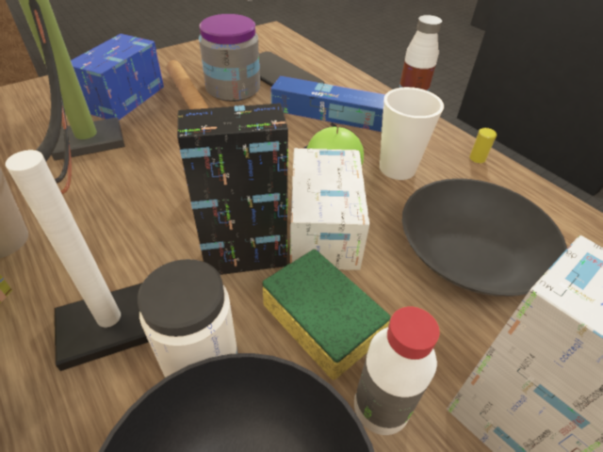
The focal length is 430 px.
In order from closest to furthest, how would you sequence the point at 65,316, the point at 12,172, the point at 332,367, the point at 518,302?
the point at 12,172 < the point at 332,367 < the point at 65,316 < the point at 518,302

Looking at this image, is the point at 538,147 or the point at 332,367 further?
the point at 538,147

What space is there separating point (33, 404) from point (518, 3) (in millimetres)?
1822

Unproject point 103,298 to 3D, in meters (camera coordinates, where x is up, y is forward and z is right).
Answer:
(-0.060, 0.352, -0.164)

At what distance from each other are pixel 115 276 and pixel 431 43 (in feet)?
1.618

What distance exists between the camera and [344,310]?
369 mm

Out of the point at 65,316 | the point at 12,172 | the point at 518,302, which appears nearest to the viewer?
the point at 12,172

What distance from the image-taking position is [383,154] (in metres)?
0.543

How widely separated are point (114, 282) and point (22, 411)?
0.430 ft

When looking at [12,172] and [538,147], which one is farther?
[538,147]

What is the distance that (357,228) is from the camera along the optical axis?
1.320 feet

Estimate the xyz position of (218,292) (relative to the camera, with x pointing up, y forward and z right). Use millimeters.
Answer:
(-46, 295, -58)

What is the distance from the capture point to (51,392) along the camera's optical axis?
349 millimetres

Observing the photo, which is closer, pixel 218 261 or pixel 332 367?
pixel 332 367

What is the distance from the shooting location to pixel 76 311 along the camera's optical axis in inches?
15.20

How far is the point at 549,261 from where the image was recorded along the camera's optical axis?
1.428 ft

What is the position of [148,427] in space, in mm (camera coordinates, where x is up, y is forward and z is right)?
(-139, 293, -105)

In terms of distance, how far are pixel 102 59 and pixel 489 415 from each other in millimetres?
631

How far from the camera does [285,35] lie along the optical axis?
0.868m

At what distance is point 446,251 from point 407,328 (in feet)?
0.741

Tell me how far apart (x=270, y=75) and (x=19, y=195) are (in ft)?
1.378

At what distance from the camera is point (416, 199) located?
48.4 cm

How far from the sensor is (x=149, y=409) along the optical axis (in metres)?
0.290
